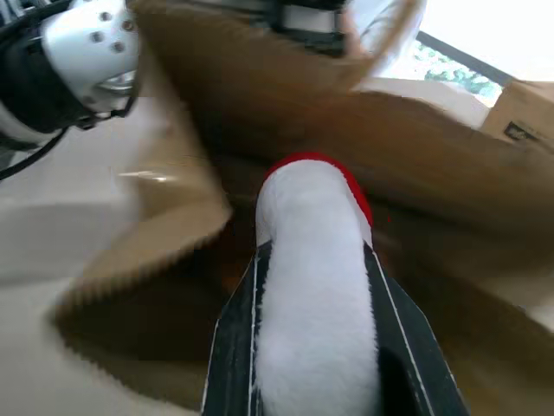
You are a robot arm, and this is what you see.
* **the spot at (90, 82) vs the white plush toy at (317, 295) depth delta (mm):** 141
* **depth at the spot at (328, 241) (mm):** 65
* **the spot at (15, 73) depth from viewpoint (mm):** 189
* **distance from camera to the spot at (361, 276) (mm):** 64
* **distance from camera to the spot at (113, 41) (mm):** 189
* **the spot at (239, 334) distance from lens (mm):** 60
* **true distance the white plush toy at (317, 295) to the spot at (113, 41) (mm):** 196
